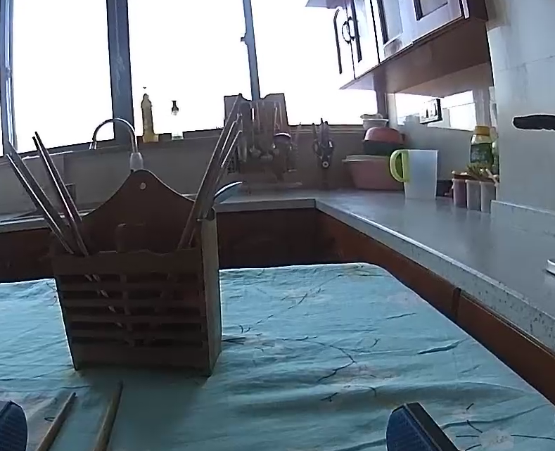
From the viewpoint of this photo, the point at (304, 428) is 0.284 m away.
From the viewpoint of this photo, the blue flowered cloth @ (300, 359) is 0.392 m away.
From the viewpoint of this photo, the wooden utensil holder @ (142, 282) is 0.362 m away.
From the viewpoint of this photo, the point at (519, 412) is 0.279 m away.
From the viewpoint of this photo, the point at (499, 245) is 0.629 m away.
